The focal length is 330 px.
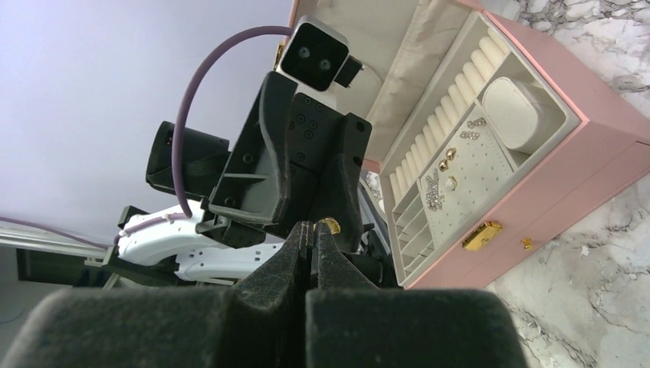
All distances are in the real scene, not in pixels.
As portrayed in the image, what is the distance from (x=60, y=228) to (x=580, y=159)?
0.974 metres

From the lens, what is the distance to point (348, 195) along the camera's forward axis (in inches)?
7.14

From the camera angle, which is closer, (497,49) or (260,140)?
(260,140)

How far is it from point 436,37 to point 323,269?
0.328 m

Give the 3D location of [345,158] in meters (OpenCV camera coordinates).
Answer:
(0.012, -0.018, 0.215)

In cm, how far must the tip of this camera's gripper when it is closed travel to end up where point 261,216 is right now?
2.9

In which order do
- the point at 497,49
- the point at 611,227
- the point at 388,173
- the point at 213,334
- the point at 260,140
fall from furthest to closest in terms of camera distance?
the point at 388,173 > the point at 497,49 > the point at 611,227 > the point at 260,140 > the point at 213,334

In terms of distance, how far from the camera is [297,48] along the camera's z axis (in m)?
0.246

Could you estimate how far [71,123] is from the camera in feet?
2.215

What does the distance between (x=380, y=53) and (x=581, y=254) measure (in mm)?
265

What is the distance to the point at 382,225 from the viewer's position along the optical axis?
0.599 metres

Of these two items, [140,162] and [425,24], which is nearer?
[425,24]

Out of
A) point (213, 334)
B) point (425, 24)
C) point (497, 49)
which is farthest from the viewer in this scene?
point (425, 24)

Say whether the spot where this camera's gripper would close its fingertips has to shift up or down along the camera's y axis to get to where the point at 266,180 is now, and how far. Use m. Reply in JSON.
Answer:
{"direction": "up", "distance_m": 0.022}

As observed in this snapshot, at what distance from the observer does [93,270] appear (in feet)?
8.741

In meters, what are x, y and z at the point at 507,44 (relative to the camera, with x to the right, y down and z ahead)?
(0.140, -0.110, 0.256)

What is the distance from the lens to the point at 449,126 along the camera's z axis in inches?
13.58

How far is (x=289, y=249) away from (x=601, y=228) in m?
0.260

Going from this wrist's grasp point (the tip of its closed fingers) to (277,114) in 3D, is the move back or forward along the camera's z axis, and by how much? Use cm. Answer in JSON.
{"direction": "forward", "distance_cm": 4.9}

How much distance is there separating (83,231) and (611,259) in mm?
956

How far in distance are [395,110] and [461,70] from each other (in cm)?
8.4

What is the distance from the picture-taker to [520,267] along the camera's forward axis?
30.8 cm

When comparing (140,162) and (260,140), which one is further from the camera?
(140,162)

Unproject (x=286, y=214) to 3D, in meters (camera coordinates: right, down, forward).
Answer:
(-0.027, 0.019, 0.221)

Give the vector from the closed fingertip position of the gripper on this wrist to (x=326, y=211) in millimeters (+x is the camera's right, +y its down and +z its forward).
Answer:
(5, -3, 48)

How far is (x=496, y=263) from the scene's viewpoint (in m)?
0.307

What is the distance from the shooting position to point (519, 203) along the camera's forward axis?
24.3 centimetres
